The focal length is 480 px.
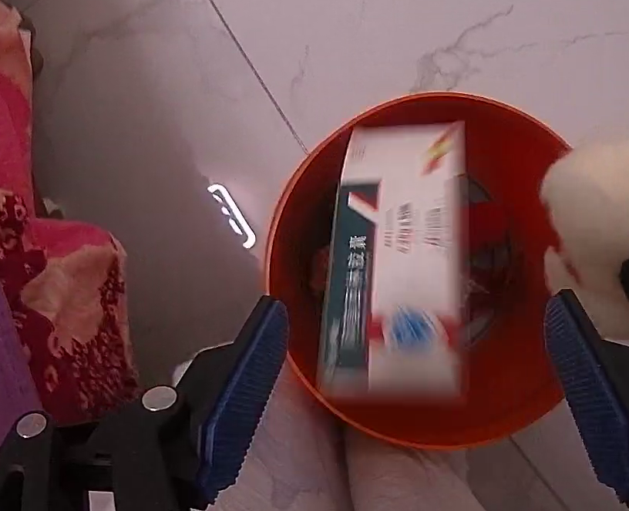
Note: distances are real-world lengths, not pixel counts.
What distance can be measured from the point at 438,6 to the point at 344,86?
0.548ft

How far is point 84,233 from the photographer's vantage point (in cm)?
34.7

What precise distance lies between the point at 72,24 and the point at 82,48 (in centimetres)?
5.3

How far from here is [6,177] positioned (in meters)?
0.345

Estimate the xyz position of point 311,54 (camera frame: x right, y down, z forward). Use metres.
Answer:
(-0.011, -0.246, 0.552)

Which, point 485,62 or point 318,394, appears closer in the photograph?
point 318,394

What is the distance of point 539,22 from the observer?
1.717 feet

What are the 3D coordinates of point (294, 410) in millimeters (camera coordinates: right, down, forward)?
(-14, 85, 251)

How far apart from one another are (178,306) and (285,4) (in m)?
0.404

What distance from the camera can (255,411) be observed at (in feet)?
0.315

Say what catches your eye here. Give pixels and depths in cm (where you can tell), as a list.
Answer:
- medicine box (396, 270)
- orange bin (292, 232): 32.2 cm
- wad (623, 217)

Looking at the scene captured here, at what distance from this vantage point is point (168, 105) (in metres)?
0.569

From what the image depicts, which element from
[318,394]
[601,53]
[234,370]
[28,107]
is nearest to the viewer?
[234,370]

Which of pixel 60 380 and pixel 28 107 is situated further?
pixel 28 107

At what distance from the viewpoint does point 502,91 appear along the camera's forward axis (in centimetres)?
53.2

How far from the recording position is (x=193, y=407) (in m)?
0.084

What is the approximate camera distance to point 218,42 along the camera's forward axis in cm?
56.1

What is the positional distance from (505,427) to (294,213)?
19.6 cm
